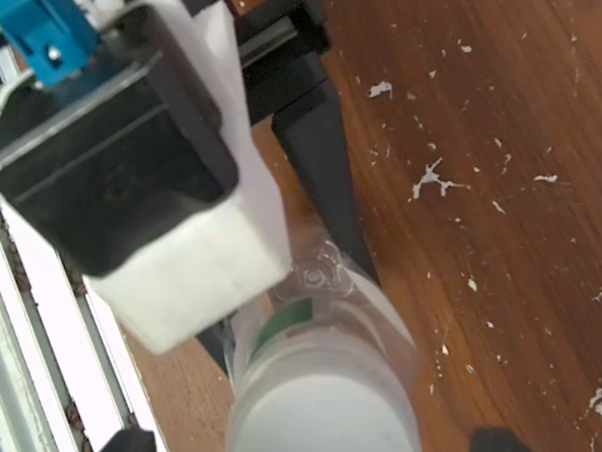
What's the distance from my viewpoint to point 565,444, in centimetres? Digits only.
32.0
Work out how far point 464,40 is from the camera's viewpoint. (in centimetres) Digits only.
32.0
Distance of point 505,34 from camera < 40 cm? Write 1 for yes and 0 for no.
1
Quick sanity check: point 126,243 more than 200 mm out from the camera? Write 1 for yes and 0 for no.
0
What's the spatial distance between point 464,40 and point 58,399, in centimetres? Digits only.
30.9
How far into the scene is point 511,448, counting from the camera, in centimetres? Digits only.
9.2
